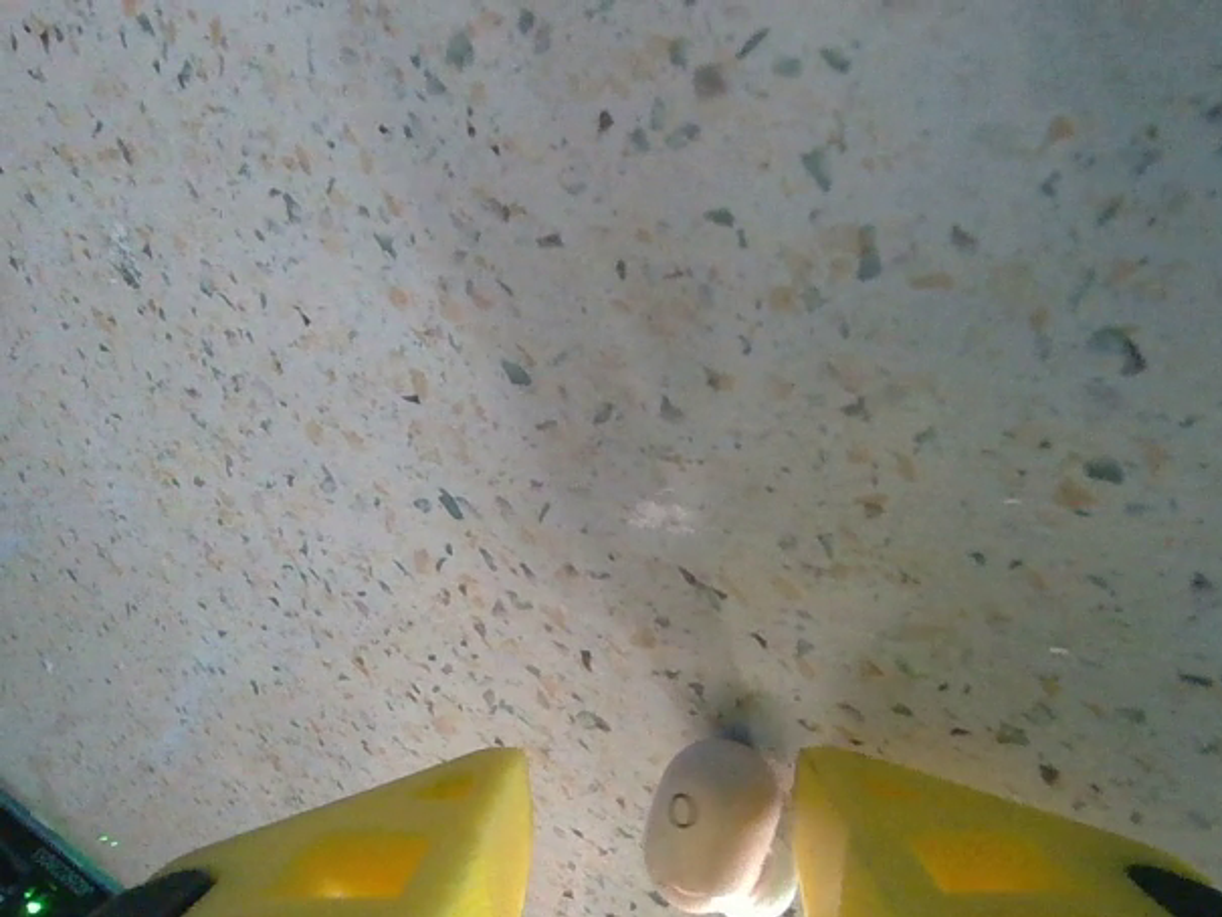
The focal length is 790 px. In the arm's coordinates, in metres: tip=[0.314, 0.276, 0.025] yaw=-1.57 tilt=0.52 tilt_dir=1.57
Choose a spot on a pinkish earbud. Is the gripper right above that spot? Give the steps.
Pinkish earbud: pixel (711, 825)
Where the gripper would land: (696, 738)
Gap right in the picture ≈ 0.006 m
Gap up in the picture ≈ -0.006 m
Picture right, in the arm's axes = (cos(yaw), sin(yaw)) = (cos(-1.57), sin(-1.57)) = (0.001, -1.000)
Picture up, in the arm's axes = (-sin(yaw), cos(yaw)) = (1.000, 0.001)
Move = gap right × picture right + gap up × picture up = 0.006 × (0.001, -1.000) + (-0.006) × (1.000, 0.001) = (-0.006, -0.006) m
Target = tip + move = (0.314, 0.276) + (-0.006, -0.006) = (0.308, 0.270) m
Length of the move = √((-0.006)² + (-0.006)²) = 0.008 m
Lined up (within 0.02 m)? 0.008 < 0.02, so yes
